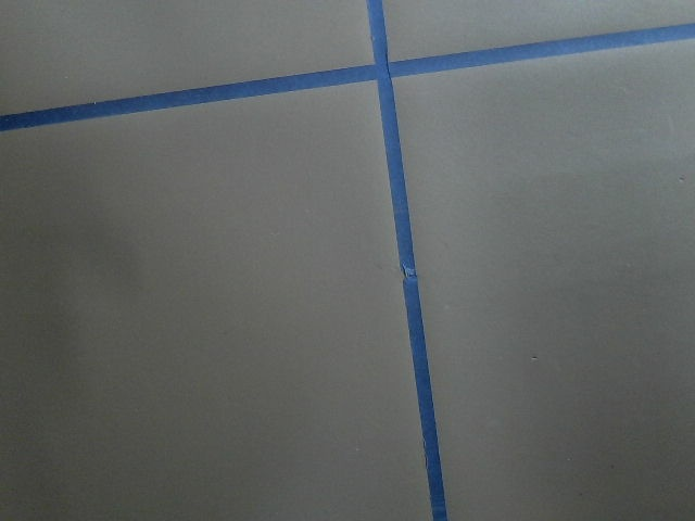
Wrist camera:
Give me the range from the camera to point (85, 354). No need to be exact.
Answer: 34 cm.
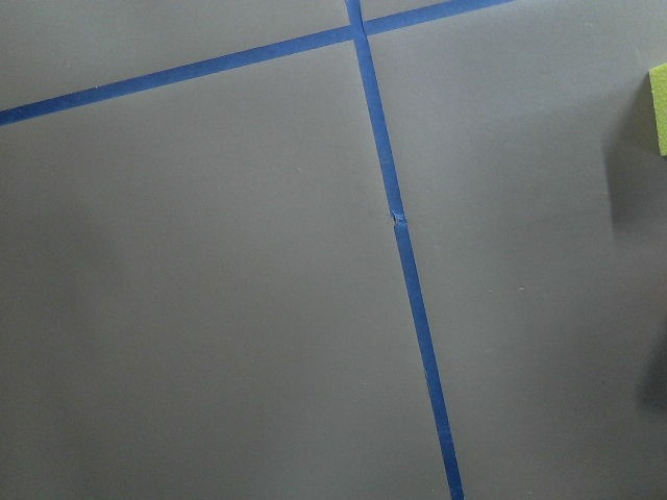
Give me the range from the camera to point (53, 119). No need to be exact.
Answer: 35 cm.
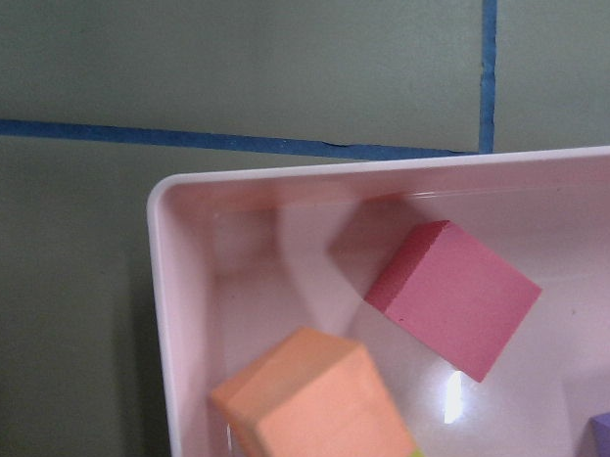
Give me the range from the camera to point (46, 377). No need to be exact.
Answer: 29 cm.
